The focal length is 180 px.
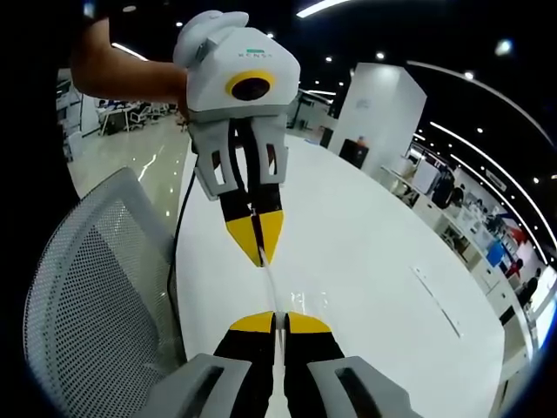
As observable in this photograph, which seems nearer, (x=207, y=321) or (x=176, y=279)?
(x=207, y=321)

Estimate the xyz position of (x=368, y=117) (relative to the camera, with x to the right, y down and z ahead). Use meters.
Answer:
(1.338, -1.588, 2.188)

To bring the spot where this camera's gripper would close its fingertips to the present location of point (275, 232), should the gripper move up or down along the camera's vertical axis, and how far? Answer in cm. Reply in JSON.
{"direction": "up", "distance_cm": 4.8}

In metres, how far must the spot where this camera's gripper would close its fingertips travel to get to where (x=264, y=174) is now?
0.10

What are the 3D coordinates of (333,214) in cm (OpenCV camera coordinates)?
(17.1, -3.0, 55.9)

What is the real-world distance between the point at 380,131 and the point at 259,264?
9.315 ft

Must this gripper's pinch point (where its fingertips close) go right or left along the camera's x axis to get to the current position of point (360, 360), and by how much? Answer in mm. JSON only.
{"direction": "right", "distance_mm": 20}

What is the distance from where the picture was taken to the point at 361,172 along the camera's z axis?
1281 mm

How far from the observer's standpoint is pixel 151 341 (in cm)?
14.7

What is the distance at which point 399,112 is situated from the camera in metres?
1.97

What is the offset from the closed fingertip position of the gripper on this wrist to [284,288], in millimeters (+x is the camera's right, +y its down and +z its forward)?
(-3, 52, 167)

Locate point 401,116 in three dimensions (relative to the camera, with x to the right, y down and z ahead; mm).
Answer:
(1884, -1661, 2005)

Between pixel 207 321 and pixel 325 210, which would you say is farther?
pixel 325 210

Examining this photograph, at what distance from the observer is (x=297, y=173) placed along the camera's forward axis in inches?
30.48

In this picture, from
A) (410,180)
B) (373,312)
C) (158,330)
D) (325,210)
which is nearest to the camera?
(158,330)

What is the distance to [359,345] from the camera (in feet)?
0.76

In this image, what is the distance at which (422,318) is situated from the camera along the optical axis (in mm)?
294

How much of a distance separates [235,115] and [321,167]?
95.0cm

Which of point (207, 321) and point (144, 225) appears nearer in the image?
point (207, 321)

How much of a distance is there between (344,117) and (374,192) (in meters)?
2.27

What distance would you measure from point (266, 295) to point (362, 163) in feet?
8.79

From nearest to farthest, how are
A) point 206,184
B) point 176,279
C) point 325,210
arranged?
point 206,184 < point 176,279 < point 325,210

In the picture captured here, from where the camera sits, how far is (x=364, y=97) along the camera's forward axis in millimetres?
2103

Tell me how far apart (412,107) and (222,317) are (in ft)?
11.22

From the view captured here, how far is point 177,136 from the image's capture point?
11.299 ft

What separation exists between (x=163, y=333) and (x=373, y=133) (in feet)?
9.70

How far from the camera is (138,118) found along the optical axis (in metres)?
3.27
